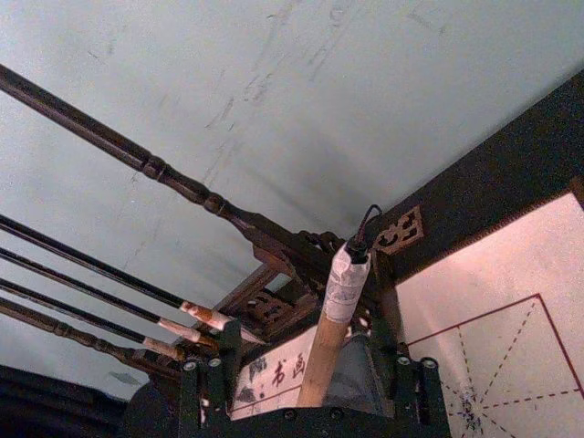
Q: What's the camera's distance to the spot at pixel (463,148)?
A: Approximately 30.6 cm.
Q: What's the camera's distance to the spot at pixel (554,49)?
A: Approximately 24.5 cm.
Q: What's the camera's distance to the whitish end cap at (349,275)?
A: Approximately 14.0 cm.
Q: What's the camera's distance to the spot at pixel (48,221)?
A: Approximately 43.5 cm.
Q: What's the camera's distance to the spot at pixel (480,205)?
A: Approximately 25.9 cm.
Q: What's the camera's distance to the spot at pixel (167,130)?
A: Approximately 32.5 cm.
